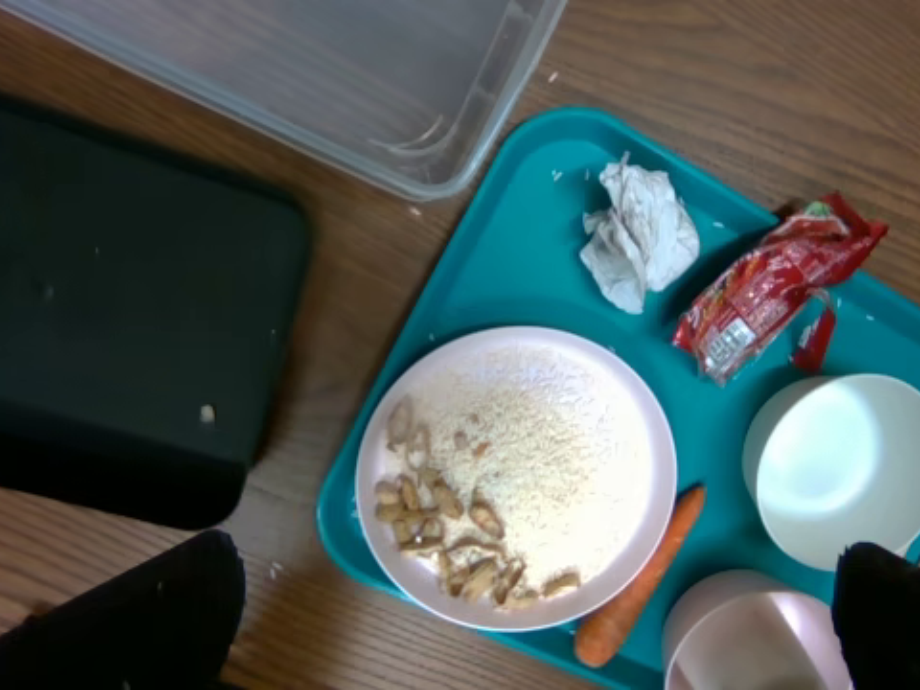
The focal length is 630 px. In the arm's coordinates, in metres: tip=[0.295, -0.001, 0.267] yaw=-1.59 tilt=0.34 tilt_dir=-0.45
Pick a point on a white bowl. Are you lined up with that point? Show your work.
White bowl: at (629, 395)
Spot straight below the gripper: (470, 338)
Offset right in the picture: about 0.093 m
Offset up in the picture: about -0.034 m
Picture right, in the arm's axes = (cos(yaw), sin(yaw)) = (cos(-1.59), sin(-1.59)) = (-0.019, -1.000)
Picture up, in the arm's axes = (-sin(yaw), cos(yaw)) = (1.000, -0.019)
Move = offset right * picture right + offset up * picture up = 0.093 * (-0.019, -1.000) + (-0.034) * (1.000, -0.019) = (-0.036, -0.092) m
New position = tip + move = (0.295, -0.001) + (-0.036, -0.092) = (0.259, -0.093) m
Length of the move = sqrt((-0.036)^2 + (-0.092)^2) = 0.099 m
Lined up (within 0.02 m)? 0.099 >= 0.02, so no
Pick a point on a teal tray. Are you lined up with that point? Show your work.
Teal tray: at (510, 276)
Spot straight below the gripper: (470, 338)
Offset right in the picture: about 0.023 m
Offset up in the picture: about 0.033 m
Picture right, in the arm's axes = (cos(yaw), sin(yaw)) = (cos(-1.59), sin(-1.59)) = (-0.019, -1.000)
Picture up, in the arm's axes = (-sin(yaw), cos(yaw)) = (1.000, -0.019)
Move = offset right * picture right + offset up * picture up = 0.023 * (-0.019, -1.000) + 0.033 * (1.000, -0.019) = (0.033, -0.024) m
New position = tip + move = (0.295, -0.001) + (0.033, -0.024) = (0.328, -0.025) m
Length of the move = sqrt(0.033^2 + (-0.024)^2) = 0.041 m
Lined up (within 0.02 m)? 0.041 >= 0.02, so no
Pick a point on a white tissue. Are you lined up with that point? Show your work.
White tissue: at (643, 250)
Spot straight below the gripper: (470, 338)
Offset right in the picture: about 0.089 m
Offset up in the picture: about 0.050 m
Picture right, in the arm's axes = (cos(yaw), sin(yaw)) = (cos(-1.59), sin(-1.59)) = (-0.019, -1.000)
Picture up, in the arm's axes = (-sin(yaw), cos(yaw)) = (1.000, -0.019)
Move = offset right * picture right + offset up * picture up = 0.089 * (-0.019, -1.000) + 0.050 * (1.000, -0.019) = (0.048, -0.090) m
New position = tip + move = (0.295, -0.001) + (0.048, -0.090) = (0.343, -0.091) m
Length of the move = sqrt(0.048^2 + (-0.090)^2) = 0.102 m
Lined up (within 0.02 m)? 0.102 >= 0.02, so no
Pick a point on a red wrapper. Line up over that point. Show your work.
Red wrapper: at (809, 255)
Spot straight below the gripper: (470, 338)
Offset right in the picture: about 0.191 m
Offset up in the picture: about 0.048 m
Picture right, in the arm's axes = (cos(yaw), sin(yaw)) = (cos(-1.59), sin(-1.59)) = (-0.019, -1.000)
Picture up, in the arm's axes = (-sin(yaw), cos(yaw)) = (1.000, -0.019)
Move = offset right * picture right + offset up * picture up = 0.191 * (-0.019, -1.000) + 0.048 * (1.000, -0.019) = (0.044, -0.192) m
New position = tip + move = (0.295, -0.001) + (0.044, -0.192) = (0.339, -0.193) m
Length of the move = sqrt(0.044^2 + (-0.192)^2) = 0.197 m
Lined up to begin with (within 0.02 m)? 0.197 >= 0.02, so no
